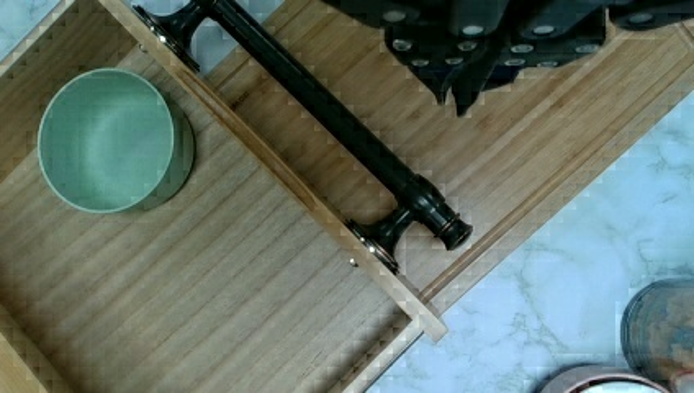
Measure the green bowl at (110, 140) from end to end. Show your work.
Physical span ≈ 11.6 cm
Edge pixels: (117, 69), (117, 212)
Span in pixels = 212 − 69 = 143 px
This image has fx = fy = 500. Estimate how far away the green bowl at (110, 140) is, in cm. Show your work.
Distance from the camera = focal length × physical span / span in pixels = 500 × 11.6 / 143 = 40.6 cm
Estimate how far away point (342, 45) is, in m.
0.45
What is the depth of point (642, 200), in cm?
42.6
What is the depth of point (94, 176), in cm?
43.0
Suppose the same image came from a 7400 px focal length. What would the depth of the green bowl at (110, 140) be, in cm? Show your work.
Distance from the camera = focal length × physical span / span in pixels = 7400 × 11.6 / 143 = 600.3 cm
